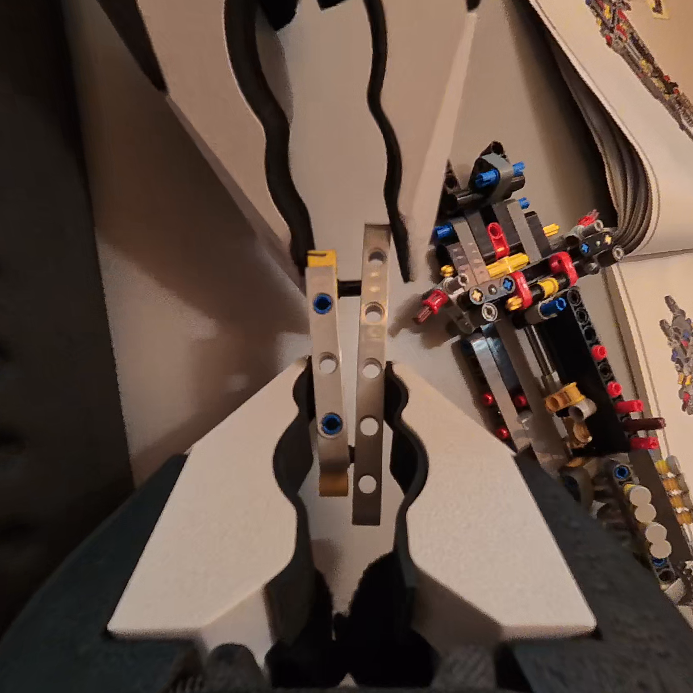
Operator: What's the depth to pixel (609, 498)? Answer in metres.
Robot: Looks like 0.187 m.
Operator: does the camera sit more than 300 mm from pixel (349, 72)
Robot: no
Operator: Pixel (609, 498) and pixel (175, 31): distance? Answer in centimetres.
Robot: I get 21.6 cm.
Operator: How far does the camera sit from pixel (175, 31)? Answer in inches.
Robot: Pixel (175, 31) sits about 4.6 in away.
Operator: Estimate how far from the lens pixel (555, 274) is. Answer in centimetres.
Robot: Depth: 20.3 cm.
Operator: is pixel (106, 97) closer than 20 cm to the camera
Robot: yes
